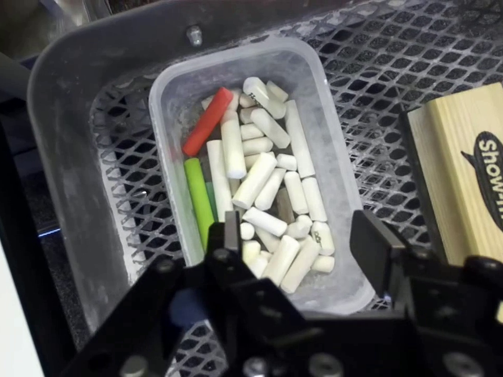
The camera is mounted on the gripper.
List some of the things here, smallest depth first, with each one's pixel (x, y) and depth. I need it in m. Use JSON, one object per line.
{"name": "clear plastic container", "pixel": [175, 96], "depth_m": 0.191}
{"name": "white chalk", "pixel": [253, 87], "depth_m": 0.201}
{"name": "white chalk", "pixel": [234, 163], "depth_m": 0.201}
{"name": "white chalk", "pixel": [243, 198], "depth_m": 0.201}
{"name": "green chalk", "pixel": [204, 217], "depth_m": 0.203}
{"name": "white chalk", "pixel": [279, 264], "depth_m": 0.203}
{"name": "white chalk", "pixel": [222, 192], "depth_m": 0.205}
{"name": "white chalk", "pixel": [264, 200], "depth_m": 0.206}
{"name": "white chalk", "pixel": [276, 226], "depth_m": 0.207}
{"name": "white chalk", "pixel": [309, 249], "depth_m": 0.207}
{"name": "white chalk", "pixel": [247, 230], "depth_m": 0.207}
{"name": "red chalk", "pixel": [213, 114], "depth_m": 0.208}
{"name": "white chalk", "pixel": [260, 117], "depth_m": 0.208}
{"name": "white chalk", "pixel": [271, 242], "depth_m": 0.211}
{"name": "white chalk", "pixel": [325, 264], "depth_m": 0.212}
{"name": "white chalk", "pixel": [321, 233], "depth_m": 0.212}
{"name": "white chalk", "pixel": [278, 92], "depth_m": 0.213}
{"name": "white chalk", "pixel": [294, 187], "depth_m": 0.215}
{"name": "white chalk", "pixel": [288, 162], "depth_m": 0.215}
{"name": "white chalk", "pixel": [305, 168], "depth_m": 0.216}

